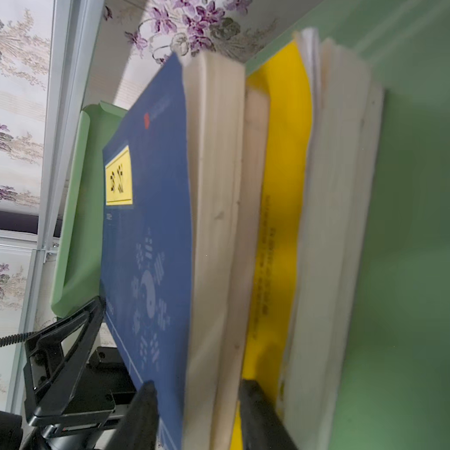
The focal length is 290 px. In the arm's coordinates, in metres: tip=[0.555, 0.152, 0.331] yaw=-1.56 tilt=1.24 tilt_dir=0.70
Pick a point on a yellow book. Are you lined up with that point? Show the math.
Yellow book: pixel (282, 186)
Spot straight below the gripper: (198, 395)
Error right in the picture: about 0.034 m
Error up in the picture: about 0.060 m
Picture right, in the arm's axes = (cos(yaw), sin(yaw)) = (cos(-1.56), sin(-1.56)) = (0.011, -1.000)
Picture up, in the arm's axes = (-sin(yaw), cos(yaw)) = (1.000, 0.011)
Move = error right * picture right + error up * picture up = 0.034 * (0.011, -1.000) + 0.060 * (1.000, 0.011) = (0.060, -0.033) m
New position = tip + move = (0.555, 0.152) + (0.060, -0.033) = (0.615, 0.119) m
Length of the move = sqrt(0.060^2 + (-0.033)^2) = 0.068 m
Lined up (within 0.02 m)? 0.068 >= 0.02, so no
